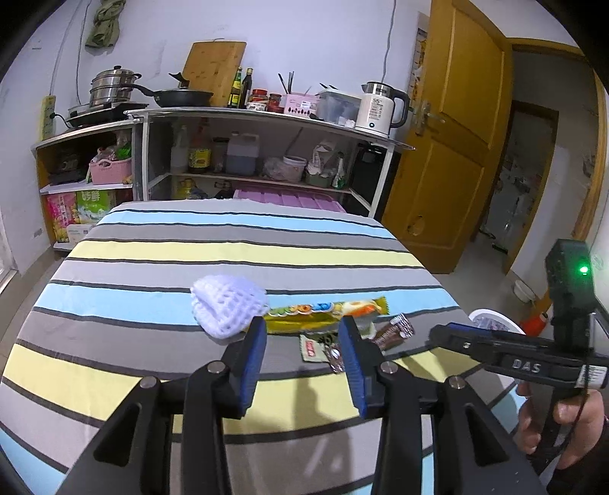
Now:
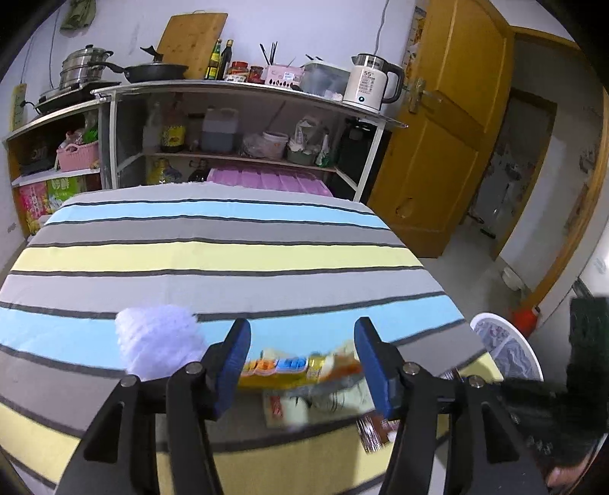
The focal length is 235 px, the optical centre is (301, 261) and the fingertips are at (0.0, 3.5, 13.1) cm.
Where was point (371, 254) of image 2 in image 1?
[379, 257]
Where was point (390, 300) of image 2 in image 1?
[394, 288]
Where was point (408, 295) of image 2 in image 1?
[409, 286]
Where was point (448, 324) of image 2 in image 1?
[443, 308]
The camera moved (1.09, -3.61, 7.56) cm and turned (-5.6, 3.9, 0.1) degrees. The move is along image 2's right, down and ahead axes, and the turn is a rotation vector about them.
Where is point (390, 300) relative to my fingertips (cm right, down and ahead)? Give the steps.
Match in image 1: (394, 288)
Lens distortion: small
Corrected for the turn = (394, 288) rotated by (5.6, -3.9, -0.1) degrees = (375, 264)
Parallax in y = 264 - 300 = -36 px
Pixels from centre = 264 - 261 = 3 px
Depth = (focal length * move down - pixels from centre * move ahead) / parallax = (235 * (-3.61) - 3 * 7.56) / (-36) = (-848.35 - 22.68) / (-36) = -871.03 / (-36) = 24.2 cm
Right of the camera: about 9.8 cm
Down from the camera: about 4.4 cm
Offset = (right, down, depth) - fingertips = (9.8, 4.4, 24.2) - (0.0, 3.5, 13.1) = (9.8, 0.9, 11.1) cm
Between the fingers? no
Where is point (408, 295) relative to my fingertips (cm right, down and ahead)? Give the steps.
Match in image 1: (409, 286)
Lens distortion: small
Corrected for the turn = (409, 286) rotated by (5.6, -3.9, -0.1) degrees = (390, 262)
Parallax in y = 262 - 295 = -33 px
Pixels from centre = 262 - 261 = 1 px
Depth = (focal length * move down - pixels from centre * move ahead) / parallax = (235 * (-3.61) - 1 * 7.56) / (-33) = (-848.35 - 7.56) / (-33) = -855.91 / (-33) = 25.9 cm
Right of the camera: about 12.9 cm
Down from the camera: about 4.1 cm
Offset = (right, down, depth) - fingertips = (12.9, 4.1, 25.9) - (0.0, 3.5, 13.1) = (12.9, 0.6, 12.8) cm
Between the fingers? no
